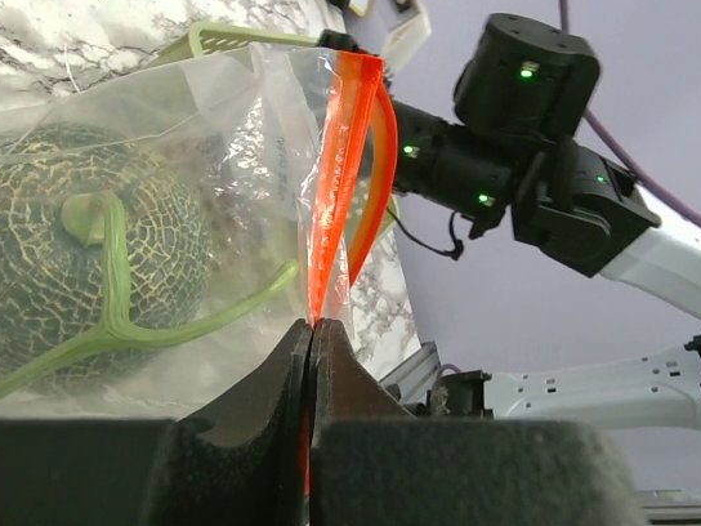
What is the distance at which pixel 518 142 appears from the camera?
0.31 metres

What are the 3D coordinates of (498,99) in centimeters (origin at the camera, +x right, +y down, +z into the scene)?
(8.6, -9.6, 29.8)

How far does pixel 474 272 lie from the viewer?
82.6 centimetres

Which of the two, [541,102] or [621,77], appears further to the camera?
[621,77]

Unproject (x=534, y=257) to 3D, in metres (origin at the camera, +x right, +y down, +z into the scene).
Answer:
(0.285, -0.009, 0.789)

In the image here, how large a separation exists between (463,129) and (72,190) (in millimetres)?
249

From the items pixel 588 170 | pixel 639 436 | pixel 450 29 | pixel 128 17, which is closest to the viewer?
pixel 588 170

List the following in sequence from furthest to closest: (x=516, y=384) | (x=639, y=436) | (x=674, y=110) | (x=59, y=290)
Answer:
1. (x=639, y=436)
2. (x=674, y=110)
3. (x=516, y=384)
4. (x=59, y=290)

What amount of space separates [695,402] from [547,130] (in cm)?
28.8

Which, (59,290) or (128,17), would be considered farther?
(128,17)

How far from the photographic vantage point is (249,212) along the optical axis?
0.16 metres

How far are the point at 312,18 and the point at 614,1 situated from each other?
430mm

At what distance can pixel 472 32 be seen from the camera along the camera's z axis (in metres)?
0.81

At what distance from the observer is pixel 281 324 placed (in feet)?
0.49

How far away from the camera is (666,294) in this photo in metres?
0.36

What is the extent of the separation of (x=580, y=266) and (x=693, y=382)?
0.617 ft

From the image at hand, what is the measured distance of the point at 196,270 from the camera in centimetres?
16.1

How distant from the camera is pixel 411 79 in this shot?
0.85 m

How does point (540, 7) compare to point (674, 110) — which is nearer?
point (674, 110)

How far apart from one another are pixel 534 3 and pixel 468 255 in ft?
1.31

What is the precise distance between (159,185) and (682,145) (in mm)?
753

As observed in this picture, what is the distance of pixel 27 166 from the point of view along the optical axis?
168mm

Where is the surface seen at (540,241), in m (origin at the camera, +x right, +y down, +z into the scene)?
(0.124, -0.014, 0.333)
